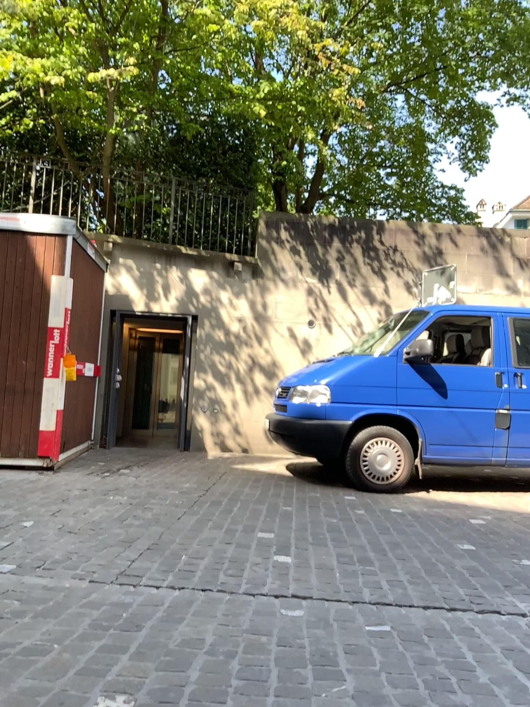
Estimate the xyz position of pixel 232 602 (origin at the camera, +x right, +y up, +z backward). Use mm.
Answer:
(-139, -1019, -2408)

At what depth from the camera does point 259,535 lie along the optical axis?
141 inches

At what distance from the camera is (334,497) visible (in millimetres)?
4867

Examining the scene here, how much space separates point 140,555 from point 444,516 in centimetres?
237

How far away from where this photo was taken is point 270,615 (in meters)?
2.25

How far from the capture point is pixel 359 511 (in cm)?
441

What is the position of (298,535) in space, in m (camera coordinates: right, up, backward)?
(0.20, -1.13, -3.64)

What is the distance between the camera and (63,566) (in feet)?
9.09

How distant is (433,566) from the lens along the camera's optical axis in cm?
317

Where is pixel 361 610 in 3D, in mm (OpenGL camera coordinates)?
(387, -1049, -2398)

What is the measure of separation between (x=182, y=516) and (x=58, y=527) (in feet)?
2.71

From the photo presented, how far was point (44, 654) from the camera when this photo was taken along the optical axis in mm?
1777

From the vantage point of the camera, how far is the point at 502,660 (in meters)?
1.94

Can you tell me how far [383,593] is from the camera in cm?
265
